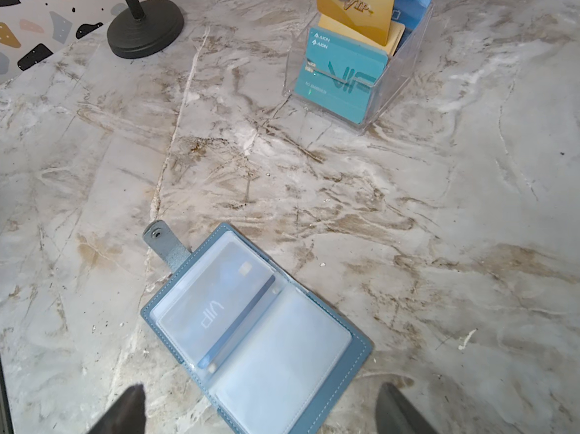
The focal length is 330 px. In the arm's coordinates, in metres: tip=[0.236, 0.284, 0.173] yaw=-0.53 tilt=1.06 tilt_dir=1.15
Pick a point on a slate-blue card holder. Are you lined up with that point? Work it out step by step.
Slate-blue card holder: pixel (311, 412)
Where the gripper would land if lowered straight down: (299, 427)
Offset right in the picture ≈ 0.009 m
Offset up in the picture ≈ 0.008 m
Picture right, in the arm's axes = (cos(yaw), sin(yaw)) = (cos(-0.53), sin(-0.53)) = (0.863, -0.506)
Picture up, in the arm's axes = (-sin(yaw), cos(yaw)) = (0.506, 0.863)
Move = offset right * picture right + offset up * picture up = 0.009 * (0.863, -0.506) + 0.008 * (0.506, 0.863) = (0.012, 0.002) m
New position = tip + move = (0.236, 0.284) + (0.012, 0.002) = (0.248, 0.286) m
Distance to move = sqrt(0.012^2 + 0.002^2) = 0.012 m
Lined up (within 0.02 m)? 0.012 < 0.02, so yes
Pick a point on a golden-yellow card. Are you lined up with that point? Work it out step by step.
Golden-yellow card: pixel (368, 8)
Where the gripper would land if lowered straight down: (299, 427)
Offset right in the picture ≈ 0.091 m
Offset up in the picture ≈ 0.299 m
Picture right, in the arm's axes = (cos(yaw), sin(yaw)) = (cos(-0.53), sin(-0.53)) = (0.863, -0.506)
Picture up, in the arm's axes = (-sin(yaw), cos(yaw)) = (0.506, 0.863)
Move = offset right * picture right + offset up * picture up = 0.091 * (0.863, -0.506) + 0.299 * (0.506, 0.863) = (0.230, 0.212) m
New position = tip + move = (0.236, 0.284) + (0.230, 0.212) = (0.466, 0.496) m
Distance to move = sqrt(0.230^2 + 0.212^2) = 0.313 m
Lined up (within 0.02 m)? 0.313 >= 0.02, so no
